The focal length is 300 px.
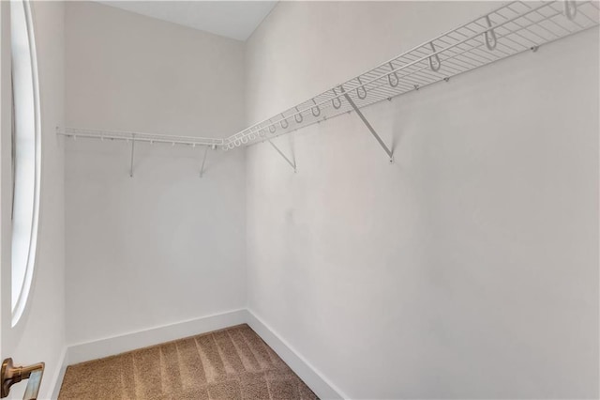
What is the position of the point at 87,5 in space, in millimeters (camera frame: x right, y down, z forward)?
(-1644, -1506, 2318)

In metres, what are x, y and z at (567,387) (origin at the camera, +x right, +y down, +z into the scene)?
(0.77, 0.54, 0.86)

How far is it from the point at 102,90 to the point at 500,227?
2780 mm

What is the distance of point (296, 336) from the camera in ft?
7.13

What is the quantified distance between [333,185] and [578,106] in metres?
1.12

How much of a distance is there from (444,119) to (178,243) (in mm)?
2332

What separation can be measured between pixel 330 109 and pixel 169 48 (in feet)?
5.78

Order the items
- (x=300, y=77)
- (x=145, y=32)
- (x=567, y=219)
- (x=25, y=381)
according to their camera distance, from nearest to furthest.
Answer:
(x=567, y=219) < (x=25, y=381) < (x=300, y=77) < (x=145, y=32)

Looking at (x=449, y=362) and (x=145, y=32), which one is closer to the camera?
(x=449, y=362)

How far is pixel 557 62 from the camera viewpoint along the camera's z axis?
0.87m

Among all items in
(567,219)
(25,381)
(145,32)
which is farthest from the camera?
(145,32)

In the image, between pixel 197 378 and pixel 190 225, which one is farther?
pixel 190 225

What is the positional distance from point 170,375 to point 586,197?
98.5 inches

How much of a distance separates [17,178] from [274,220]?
1561mm

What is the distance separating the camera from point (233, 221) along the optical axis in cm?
293

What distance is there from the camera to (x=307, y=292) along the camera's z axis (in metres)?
2.04

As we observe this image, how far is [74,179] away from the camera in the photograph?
227 cm

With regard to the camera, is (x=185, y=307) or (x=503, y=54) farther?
(x=185, y=307)

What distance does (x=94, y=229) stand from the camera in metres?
2.34

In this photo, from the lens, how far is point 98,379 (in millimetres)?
2088

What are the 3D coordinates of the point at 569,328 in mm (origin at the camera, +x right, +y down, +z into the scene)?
(770, 365, 855)

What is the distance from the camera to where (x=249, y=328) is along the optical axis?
2.84 meters

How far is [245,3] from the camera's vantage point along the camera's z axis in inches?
93.3
